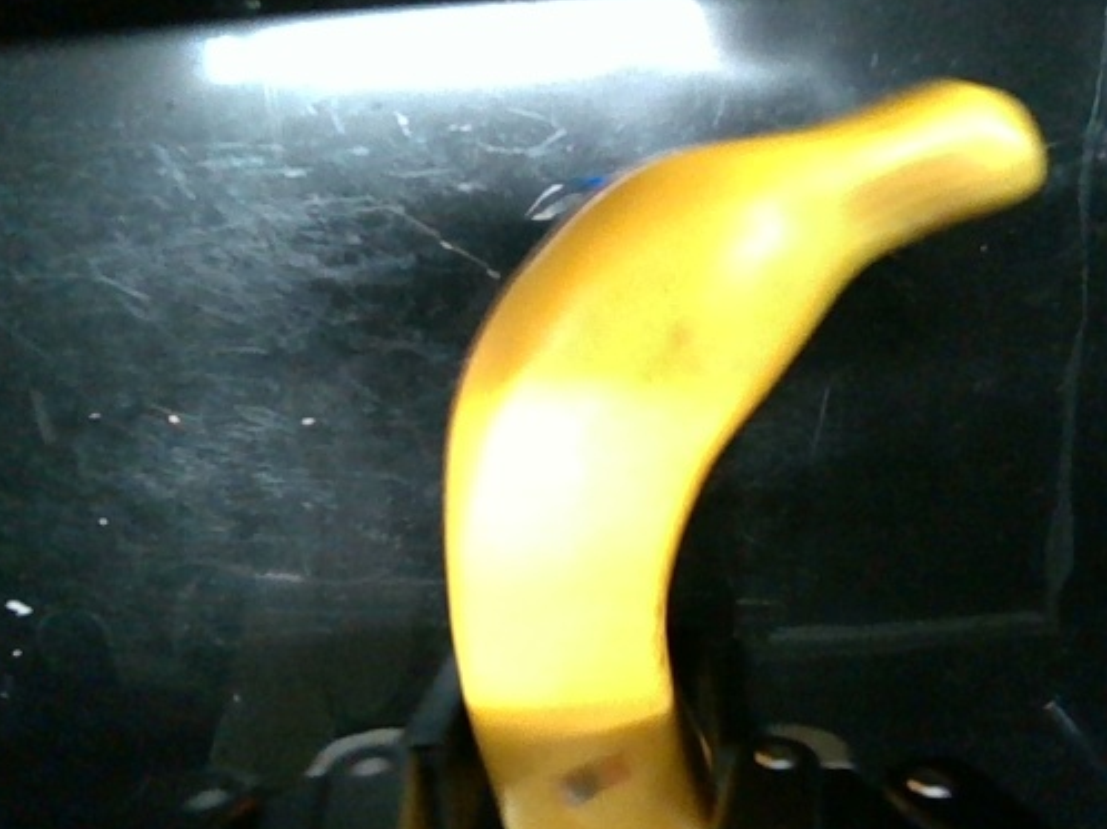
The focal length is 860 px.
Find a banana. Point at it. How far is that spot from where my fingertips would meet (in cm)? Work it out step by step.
Where the fingertips would meet: at (599, 690), depth ~ 16.4 cm
Banana: at (603, 490), depth ~ 12.4 cm
Forward = object depth - fingertip depth = 12.4 - 16.4 = -4.0 cm
Right of the fingertips ~ 0.3 cm
Down from the fingertips ~ -4.4 cm
Distance = sqrt(forward**2 + right**2 + down**2) = sqrt((-4.0)**2 + 0.3**2 + (-4.4)**2) = 6.0 cm
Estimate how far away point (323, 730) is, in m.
0.166
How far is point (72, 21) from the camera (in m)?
0.133
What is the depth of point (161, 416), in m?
0.149
